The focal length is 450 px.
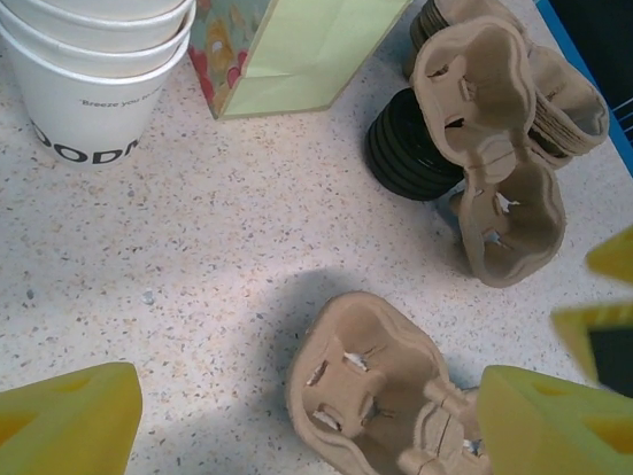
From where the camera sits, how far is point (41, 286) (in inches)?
9.77

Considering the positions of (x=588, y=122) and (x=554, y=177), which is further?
(x=588, y=122)

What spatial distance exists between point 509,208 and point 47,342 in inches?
14.83

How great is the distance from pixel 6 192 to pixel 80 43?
0.135m

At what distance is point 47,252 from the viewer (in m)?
0.256

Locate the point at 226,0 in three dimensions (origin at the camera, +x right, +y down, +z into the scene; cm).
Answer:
(-5.9, -15.6, 28.5)

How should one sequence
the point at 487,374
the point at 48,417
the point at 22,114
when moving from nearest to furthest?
the point at 48,417 < the point at 487,374 < the point at 22,114

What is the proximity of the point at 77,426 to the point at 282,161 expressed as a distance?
30.1cm

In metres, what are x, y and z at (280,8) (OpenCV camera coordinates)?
(-0.021, -0.133, 0.254)

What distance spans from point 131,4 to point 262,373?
0.219m

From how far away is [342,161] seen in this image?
38.6cm

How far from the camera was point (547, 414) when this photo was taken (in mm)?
71

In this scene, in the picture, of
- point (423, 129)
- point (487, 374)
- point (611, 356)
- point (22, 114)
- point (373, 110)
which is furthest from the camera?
point (373, 110)

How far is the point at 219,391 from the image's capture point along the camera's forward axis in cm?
27.2

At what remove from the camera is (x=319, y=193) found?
0.363 metres

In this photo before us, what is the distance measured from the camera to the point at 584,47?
2.314 feet

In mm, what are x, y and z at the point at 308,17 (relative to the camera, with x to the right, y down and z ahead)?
(-5, -136, 271)

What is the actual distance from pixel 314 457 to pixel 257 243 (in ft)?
0.473

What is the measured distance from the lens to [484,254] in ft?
1.310

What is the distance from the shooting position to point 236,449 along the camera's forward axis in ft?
0.868

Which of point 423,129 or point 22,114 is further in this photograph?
point 423,129

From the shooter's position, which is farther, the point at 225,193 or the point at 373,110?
the point at 373,110

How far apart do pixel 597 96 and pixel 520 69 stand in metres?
0.170
